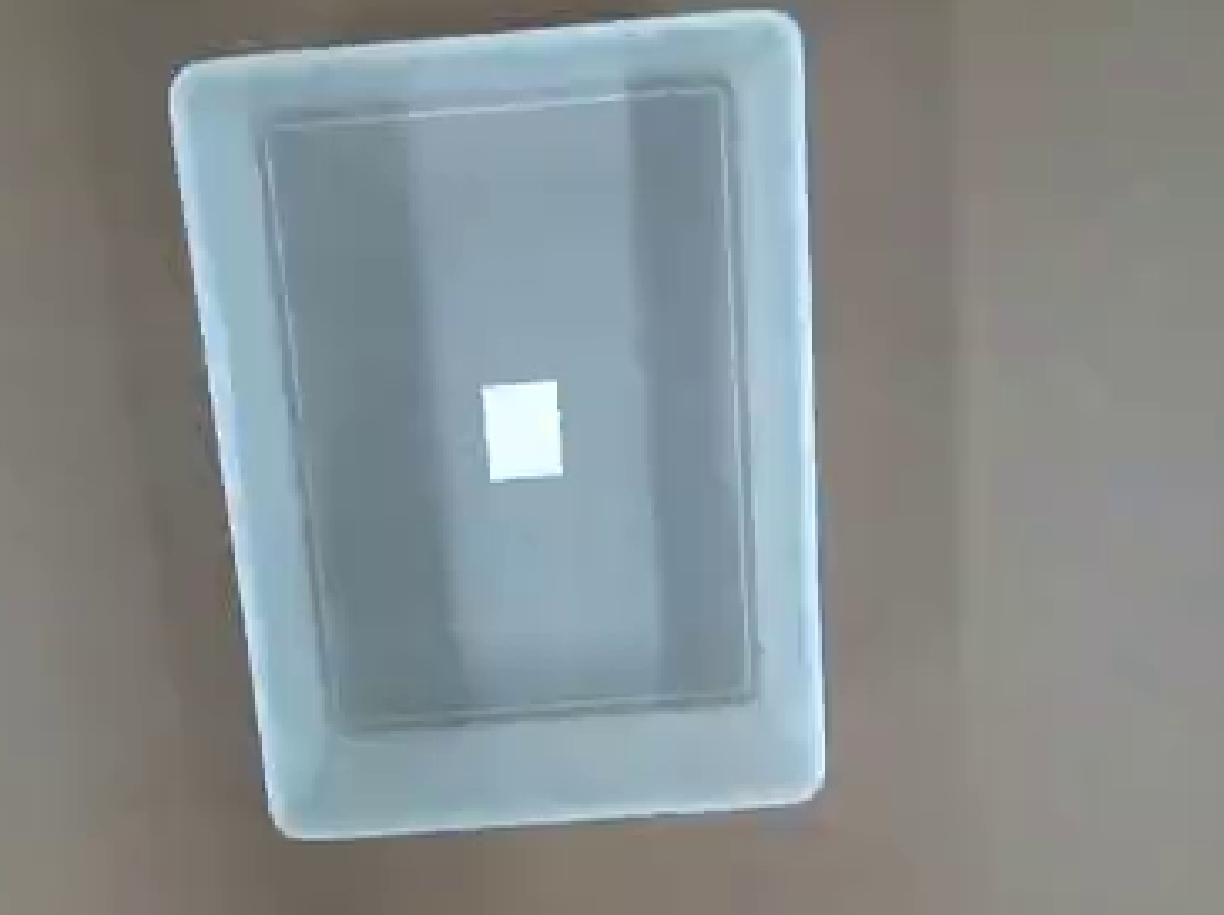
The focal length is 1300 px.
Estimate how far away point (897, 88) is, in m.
0.570
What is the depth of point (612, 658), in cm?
64.1
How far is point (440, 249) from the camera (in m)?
0.592
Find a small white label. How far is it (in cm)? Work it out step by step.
Pixel: (521, 410)
Opposite edges: (518, 383), (526, 476)
Apparent size = sqrt((526 - 518)^2 + (476 - 383)^2) = 93 px
True size ≈ 4.4 cm
Depth = focal length * true size / apparent size = 1300 * 4.4 / 93 = 61.5 cm
